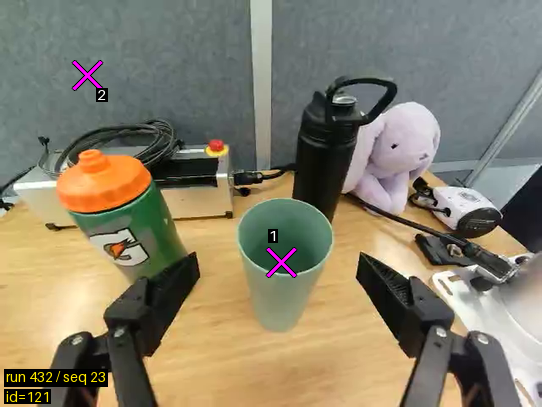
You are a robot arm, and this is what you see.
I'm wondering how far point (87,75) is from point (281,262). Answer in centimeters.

52.6

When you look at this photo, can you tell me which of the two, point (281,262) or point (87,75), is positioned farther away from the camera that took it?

point (87,75)

